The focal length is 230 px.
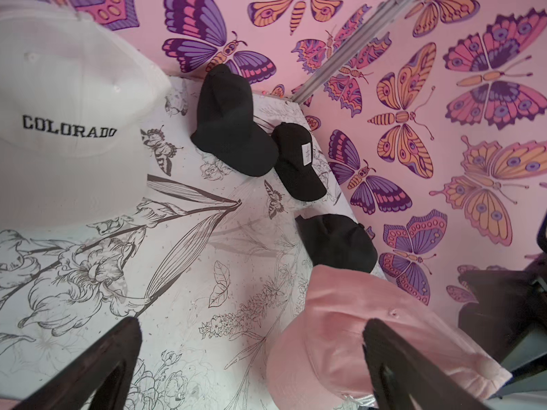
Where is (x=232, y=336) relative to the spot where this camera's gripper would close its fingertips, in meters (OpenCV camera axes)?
(-0.053, 0.132, 0.242)

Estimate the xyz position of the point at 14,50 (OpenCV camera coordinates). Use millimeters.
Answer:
(-213, -119, 167)

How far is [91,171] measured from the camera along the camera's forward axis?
254mm

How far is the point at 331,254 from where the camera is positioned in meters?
0.50

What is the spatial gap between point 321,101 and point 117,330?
2.895 feet

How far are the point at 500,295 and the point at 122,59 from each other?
43.3 cm

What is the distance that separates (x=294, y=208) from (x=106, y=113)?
422 millimetres

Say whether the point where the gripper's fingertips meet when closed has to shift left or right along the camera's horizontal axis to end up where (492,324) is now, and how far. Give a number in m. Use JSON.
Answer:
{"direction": "right", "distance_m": 0.212}

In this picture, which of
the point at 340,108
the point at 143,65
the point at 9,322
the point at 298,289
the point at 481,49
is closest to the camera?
the point at 9,322

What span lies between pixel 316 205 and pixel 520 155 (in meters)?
0.47

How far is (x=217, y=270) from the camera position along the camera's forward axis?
359 mm

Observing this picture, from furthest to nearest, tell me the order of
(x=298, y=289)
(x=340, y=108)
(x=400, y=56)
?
(x=340, y=108) > (x=400, y=56) > (x=298, y=289)

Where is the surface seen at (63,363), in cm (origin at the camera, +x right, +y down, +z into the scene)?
(-20.1, 14.3, 20.5)

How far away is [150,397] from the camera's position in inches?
9.60

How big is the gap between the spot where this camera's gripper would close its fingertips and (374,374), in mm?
49

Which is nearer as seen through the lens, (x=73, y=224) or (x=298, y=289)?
(x=73, y=224)

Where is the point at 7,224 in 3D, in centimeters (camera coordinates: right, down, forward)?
(-25.2, 1.7, 19.5)

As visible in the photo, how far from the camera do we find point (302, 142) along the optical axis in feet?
1.95

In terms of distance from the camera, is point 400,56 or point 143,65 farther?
point 400,56

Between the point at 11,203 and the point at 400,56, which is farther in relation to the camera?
the point at 400,56

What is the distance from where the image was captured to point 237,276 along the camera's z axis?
1.247 ft

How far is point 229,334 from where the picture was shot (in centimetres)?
33.4

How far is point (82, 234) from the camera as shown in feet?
0.82

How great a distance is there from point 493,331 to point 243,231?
1.081 feet

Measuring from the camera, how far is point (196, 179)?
0.40m

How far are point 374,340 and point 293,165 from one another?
0.50m

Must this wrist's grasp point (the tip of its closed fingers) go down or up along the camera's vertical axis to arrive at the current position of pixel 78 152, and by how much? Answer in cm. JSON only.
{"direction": "up", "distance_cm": 10.4}
